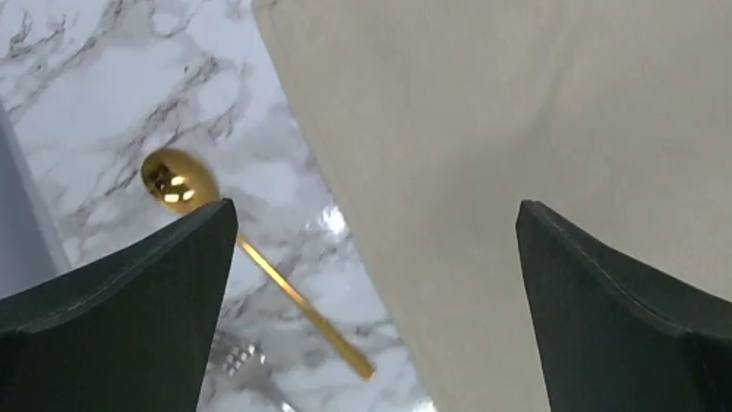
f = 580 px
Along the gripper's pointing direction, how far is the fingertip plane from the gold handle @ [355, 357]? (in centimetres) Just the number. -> 5.3
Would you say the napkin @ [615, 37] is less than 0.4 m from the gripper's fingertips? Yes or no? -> Yes.
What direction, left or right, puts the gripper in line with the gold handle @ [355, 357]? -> left
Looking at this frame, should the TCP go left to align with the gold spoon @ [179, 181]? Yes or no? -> Yes.
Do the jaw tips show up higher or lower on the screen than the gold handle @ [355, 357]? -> Higher.
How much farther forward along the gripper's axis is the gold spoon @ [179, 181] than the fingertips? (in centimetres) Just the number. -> 14.1
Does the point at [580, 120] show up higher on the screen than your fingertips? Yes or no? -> Yes.
